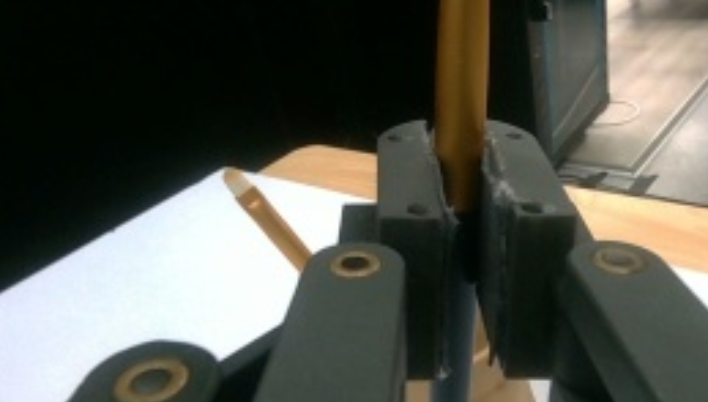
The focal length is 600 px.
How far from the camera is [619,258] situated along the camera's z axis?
2.90 inches

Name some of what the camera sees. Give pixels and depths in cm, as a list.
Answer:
- slim brush (460,28): 9.4 cm

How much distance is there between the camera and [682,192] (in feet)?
5.307

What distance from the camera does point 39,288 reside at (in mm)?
468

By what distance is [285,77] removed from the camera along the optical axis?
1435mm

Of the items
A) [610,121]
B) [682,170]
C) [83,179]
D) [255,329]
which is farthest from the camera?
[610,121]

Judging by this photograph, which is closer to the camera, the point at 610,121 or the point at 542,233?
the point at 542,233

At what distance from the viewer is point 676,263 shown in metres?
0.351

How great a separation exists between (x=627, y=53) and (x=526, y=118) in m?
1.518

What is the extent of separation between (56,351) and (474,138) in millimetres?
375

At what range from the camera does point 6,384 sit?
0.376 m

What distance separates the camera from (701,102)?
6.787ft

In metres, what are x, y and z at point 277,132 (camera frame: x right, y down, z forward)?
(-0.181, -0.166, 1.458)

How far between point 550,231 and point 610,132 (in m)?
2.170

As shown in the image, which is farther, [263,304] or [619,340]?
[263,304]

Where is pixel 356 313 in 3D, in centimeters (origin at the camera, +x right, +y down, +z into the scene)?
(0.0, 1.2, 6.6)

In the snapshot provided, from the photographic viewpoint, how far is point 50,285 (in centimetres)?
47.0

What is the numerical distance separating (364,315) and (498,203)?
0.032m
